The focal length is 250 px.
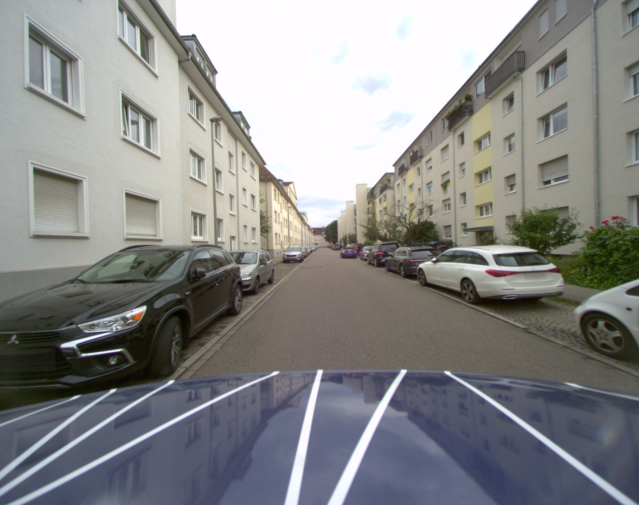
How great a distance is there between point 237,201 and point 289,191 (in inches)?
1146

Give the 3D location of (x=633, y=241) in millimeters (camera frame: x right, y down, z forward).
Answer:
(7943, -278, 6201)

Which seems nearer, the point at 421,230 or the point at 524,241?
the point at 524,241

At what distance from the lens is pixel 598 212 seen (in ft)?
37.5

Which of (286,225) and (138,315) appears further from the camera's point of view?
(286,225)

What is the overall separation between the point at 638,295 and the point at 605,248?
5753mm

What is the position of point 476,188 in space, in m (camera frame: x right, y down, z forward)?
(13.13, -5.34, 20.48)

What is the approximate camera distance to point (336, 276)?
43.7 feet

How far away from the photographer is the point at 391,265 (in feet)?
44.9

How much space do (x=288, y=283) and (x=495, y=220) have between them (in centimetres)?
1668

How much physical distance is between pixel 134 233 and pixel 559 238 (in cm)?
1716

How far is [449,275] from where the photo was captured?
7287 millimetres

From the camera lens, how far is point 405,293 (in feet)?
28.8

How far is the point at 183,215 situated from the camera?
11347 millimetres

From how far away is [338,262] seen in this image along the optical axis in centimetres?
2419

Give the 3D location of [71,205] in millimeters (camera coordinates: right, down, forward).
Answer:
(-6253, -1176, 6246)

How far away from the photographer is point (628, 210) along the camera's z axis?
10.4m

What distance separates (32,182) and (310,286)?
821 centimetres

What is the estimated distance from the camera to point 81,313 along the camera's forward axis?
8.67 feet

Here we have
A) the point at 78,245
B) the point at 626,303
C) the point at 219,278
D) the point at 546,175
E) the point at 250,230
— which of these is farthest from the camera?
the point at 250,230

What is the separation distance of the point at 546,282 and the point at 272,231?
29158mm

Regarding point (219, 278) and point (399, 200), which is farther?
point (399, 200)

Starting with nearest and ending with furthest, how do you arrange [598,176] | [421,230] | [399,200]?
1. [598,176]
2. [421,230]
3. [399,200]
